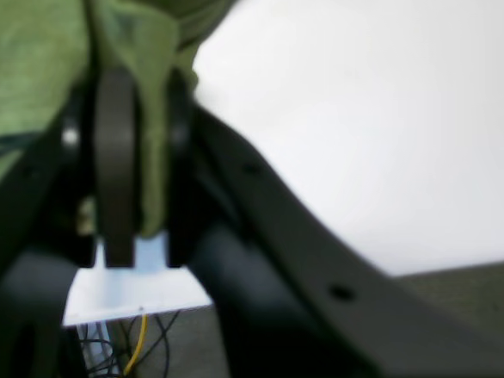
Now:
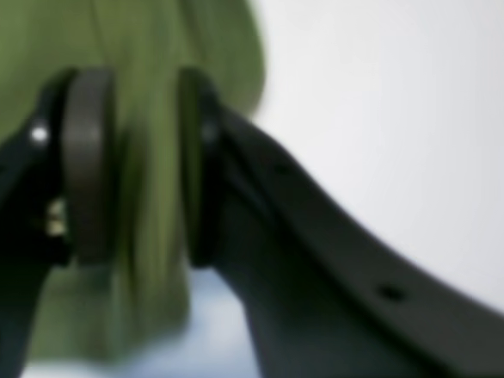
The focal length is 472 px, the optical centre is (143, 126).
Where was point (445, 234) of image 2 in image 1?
out of view
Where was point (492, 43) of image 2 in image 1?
out of view
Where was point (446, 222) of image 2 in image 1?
out of view
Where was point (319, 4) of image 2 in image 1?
out of view
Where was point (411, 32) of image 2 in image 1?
out of view
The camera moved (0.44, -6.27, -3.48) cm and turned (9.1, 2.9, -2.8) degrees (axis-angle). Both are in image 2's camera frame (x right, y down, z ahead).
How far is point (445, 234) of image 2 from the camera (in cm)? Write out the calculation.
Same point in image 1: out of view, so can't triangulate
Estimated depth: about 17.3 cm
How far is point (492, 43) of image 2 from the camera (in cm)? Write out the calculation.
Same point in image 1: out of view, so can't triangulate
Estimated depth: about 17.7 cm
